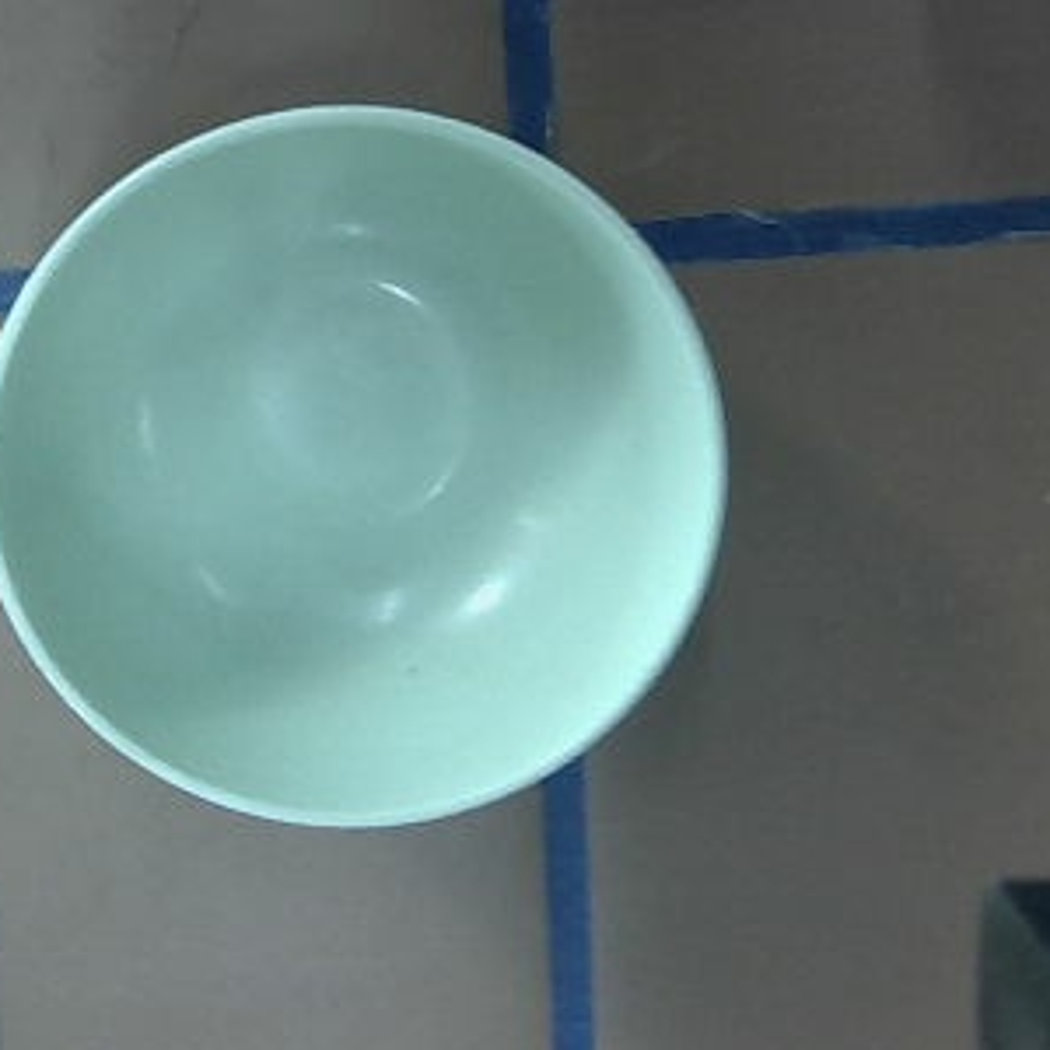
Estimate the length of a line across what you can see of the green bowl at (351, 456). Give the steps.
Actual size ≈ 13.4 cm
Edge pixels: (350, 110), (350, 824)
Apparent size = 824 - 110 = 714 px
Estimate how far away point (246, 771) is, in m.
0.311
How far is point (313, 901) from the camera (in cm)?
37.3
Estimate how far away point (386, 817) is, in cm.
30.6
